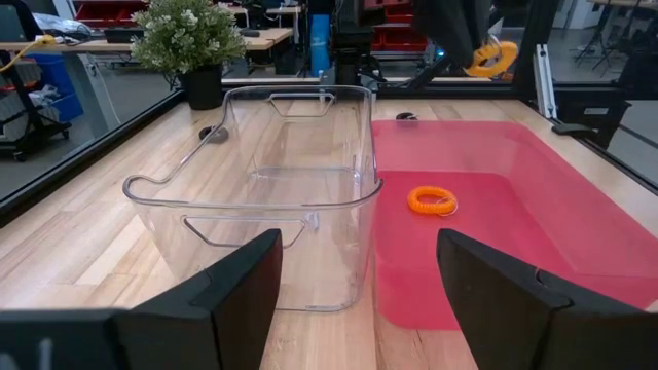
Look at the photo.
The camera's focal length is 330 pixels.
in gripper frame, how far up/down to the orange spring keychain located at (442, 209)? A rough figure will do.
It's 0.09 metres down in the gripper's frame.

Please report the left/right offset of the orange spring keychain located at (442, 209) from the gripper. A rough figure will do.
Should be 0.11 metres right.

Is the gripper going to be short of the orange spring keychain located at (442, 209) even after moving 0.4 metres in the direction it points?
No.

